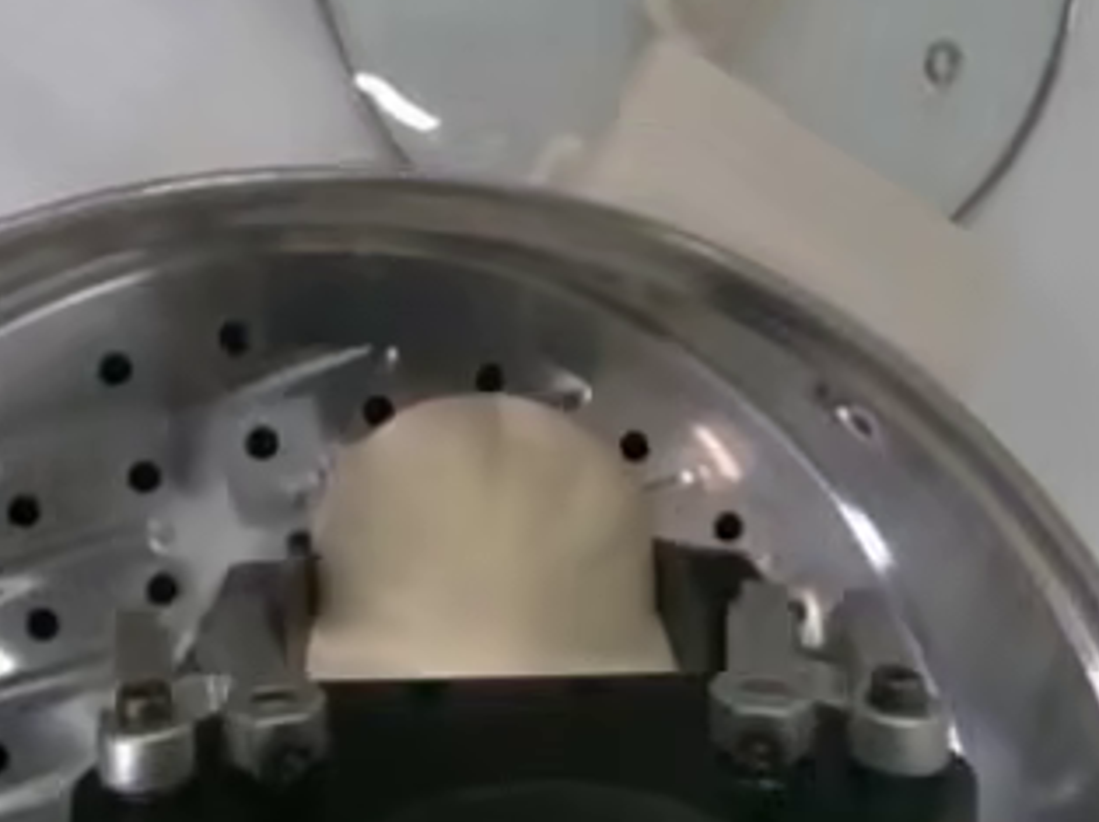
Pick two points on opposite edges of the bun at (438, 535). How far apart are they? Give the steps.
Physical size ~ 6.7 cm
Edges: (314, 538), (653, 532)
Size in pixels = sqrt((653 - 314)**2 + (538 - 532)**2) = 339 px
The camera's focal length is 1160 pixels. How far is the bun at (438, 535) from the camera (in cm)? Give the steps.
Distance from the camera = focal length * physical size / size in pixels = 1160 * 6.7 / 339 = 22.9 cm
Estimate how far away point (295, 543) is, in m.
0.254
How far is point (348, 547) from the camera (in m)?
0.228
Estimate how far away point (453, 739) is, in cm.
15.3
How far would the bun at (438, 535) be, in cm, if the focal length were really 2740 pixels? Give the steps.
Distance from the camera = focal length * physical size / size in pixels = 2740 * 6.7 / 339 = 54.2 cm
